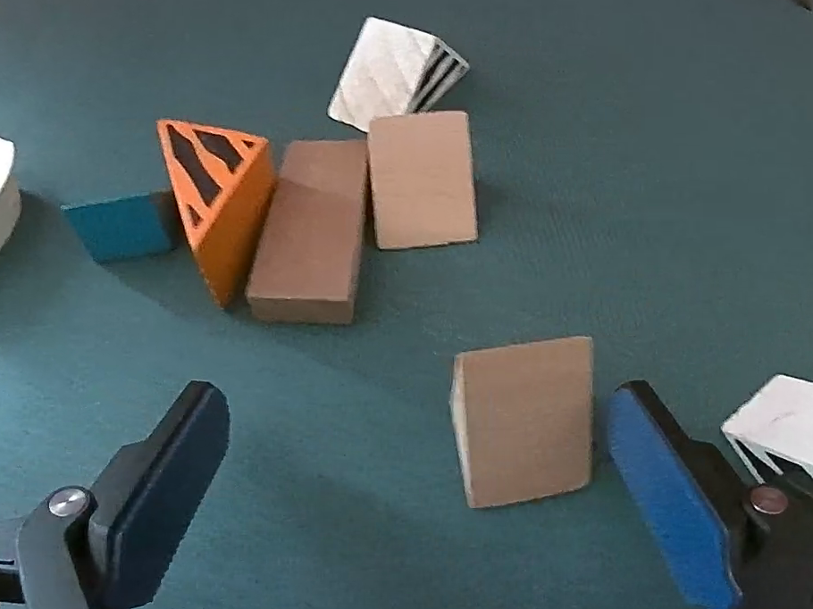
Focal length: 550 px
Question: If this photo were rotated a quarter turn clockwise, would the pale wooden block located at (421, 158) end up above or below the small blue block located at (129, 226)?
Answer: Below

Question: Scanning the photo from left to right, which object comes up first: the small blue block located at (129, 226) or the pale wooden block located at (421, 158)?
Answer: The small blue block

